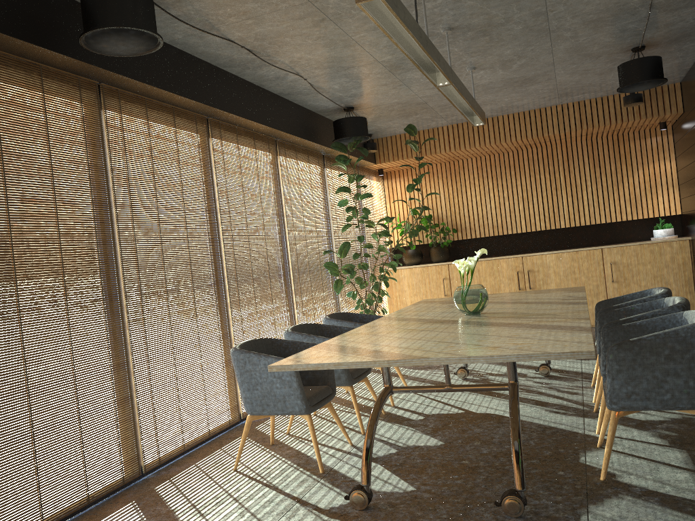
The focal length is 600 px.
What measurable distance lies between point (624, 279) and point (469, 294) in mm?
5549

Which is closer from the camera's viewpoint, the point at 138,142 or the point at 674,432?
the point at 674,432

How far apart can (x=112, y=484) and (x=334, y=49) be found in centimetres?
417

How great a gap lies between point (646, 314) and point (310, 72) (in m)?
3.98

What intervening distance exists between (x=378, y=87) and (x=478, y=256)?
297 centimetres

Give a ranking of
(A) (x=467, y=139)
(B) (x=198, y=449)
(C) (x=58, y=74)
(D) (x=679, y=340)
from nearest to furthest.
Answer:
1. (D) (x=679, y=340)
2. (C) (x=58, y=74)
3. (B) (x=198, y=449)
4. (A) (x=467, y=139)

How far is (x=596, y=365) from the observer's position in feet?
19.1

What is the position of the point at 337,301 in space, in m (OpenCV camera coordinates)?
(-0.14, 0.60, 8.74)

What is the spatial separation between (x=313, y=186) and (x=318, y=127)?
0.80m

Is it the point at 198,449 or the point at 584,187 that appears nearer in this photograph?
the point at 198,449

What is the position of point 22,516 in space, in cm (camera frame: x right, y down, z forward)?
(-197, 155, 364)

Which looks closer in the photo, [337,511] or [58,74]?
[337,511]

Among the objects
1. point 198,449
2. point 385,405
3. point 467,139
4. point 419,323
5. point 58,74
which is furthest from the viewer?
point 467,139

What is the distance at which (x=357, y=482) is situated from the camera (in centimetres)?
406

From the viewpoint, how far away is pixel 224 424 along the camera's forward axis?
18.7 ft

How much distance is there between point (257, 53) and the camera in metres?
5.56

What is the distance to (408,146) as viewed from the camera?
1001cm

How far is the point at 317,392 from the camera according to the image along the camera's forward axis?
4.65m

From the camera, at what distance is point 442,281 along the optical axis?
1033 cm

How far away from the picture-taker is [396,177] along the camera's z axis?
11279mm

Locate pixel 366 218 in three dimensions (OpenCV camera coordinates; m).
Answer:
(0.26, -0.57, 8.24)

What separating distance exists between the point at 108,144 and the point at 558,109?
6.91 metres

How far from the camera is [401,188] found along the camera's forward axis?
11251mm
